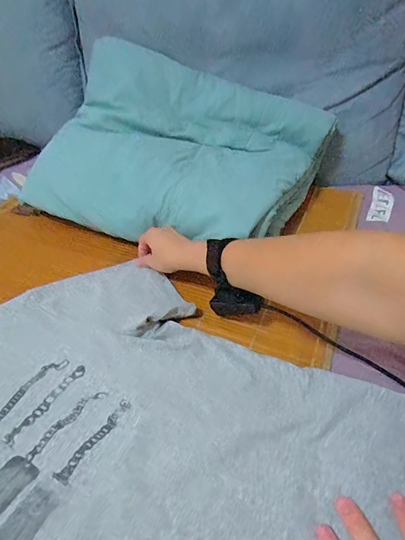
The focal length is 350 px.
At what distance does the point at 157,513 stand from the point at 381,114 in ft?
2.672

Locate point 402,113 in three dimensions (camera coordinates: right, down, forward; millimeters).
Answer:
(430, -336, 742)

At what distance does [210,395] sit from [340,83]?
662 mm

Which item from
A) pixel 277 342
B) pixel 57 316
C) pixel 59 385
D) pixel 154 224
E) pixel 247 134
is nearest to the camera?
pixel 59 385

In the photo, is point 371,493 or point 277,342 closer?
point 371,493

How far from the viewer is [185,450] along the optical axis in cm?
36.0

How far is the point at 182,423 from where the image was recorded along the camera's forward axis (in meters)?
0.381

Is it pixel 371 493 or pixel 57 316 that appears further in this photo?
pixel 57 316

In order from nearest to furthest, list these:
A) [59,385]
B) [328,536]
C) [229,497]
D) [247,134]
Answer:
[328,536], [229,497], [59,385], [247,134]

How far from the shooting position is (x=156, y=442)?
365 millimetres

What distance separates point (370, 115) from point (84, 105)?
614 mm

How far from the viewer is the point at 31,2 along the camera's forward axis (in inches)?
35.32

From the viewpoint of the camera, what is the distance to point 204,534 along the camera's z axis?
0.308m

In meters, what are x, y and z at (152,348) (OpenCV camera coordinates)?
(-0.065, 0.103, 0.450)

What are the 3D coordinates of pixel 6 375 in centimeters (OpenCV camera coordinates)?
(-24.6, 13.2, 43.3)

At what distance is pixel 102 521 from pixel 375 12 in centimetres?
87.2

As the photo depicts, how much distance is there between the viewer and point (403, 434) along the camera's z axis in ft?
1.128

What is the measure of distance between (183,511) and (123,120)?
0.659 m

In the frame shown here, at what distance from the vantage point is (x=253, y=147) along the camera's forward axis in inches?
27.49

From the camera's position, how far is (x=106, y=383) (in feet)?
1.365

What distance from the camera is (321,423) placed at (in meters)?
0.367

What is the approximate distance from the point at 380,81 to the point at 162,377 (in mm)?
710

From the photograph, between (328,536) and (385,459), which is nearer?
(328,536)
